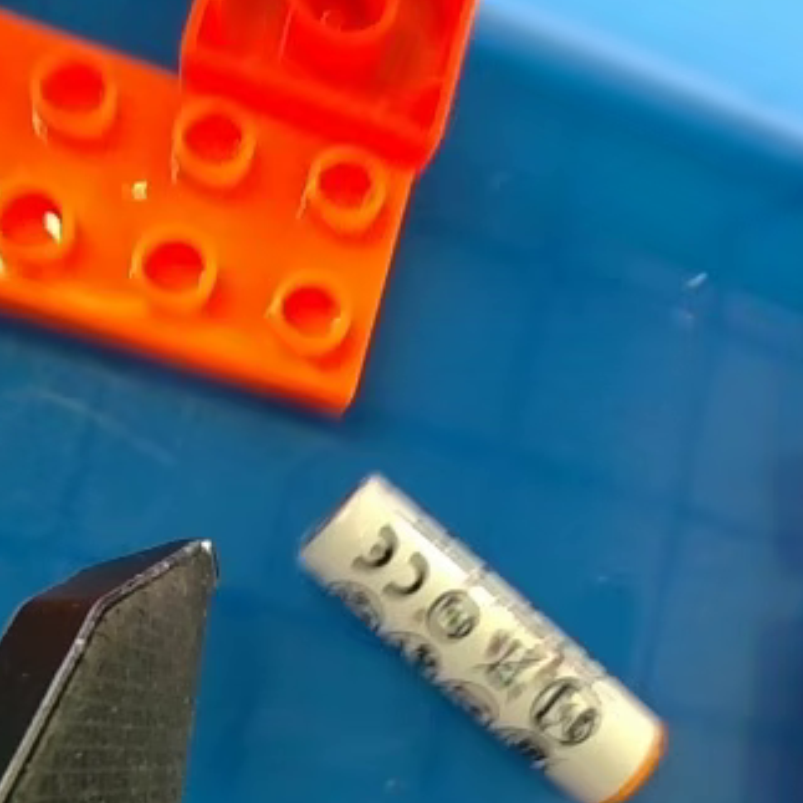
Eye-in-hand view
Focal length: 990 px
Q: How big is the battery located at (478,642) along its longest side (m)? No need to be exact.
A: 0.05 m
